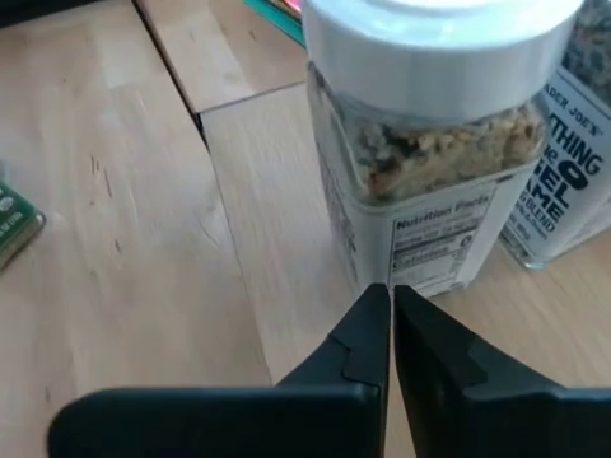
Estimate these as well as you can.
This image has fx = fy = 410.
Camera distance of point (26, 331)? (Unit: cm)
Its depth is about 21 cm.
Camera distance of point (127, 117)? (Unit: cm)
Its depth is about 28 cm.
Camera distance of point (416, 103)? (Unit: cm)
Its depth is about 6 cm.
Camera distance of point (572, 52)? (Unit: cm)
Its depth is about 9 cm.
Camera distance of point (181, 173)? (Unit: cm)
Its depth is about 25 cm.
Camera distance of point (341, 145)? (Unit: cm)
Its depth is about 8 cm.
